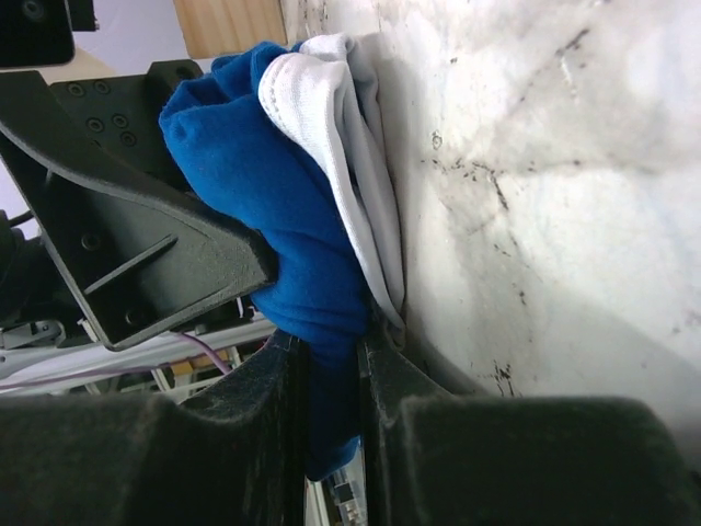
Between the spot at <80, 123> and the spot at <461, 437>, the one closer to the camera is the spot at <461, 437>.
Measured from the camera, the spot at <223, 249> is 4.4 inches away.
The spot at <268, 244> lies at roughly 4.5 inches from the camera.
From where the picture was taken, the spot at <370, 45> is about 5.1 inches away.
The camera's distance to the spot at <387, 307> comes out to 4.9 inches.
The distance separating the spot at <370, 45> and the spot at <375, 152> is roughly 1.5 inches.
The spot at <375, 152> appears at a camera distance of 4.6 inches.
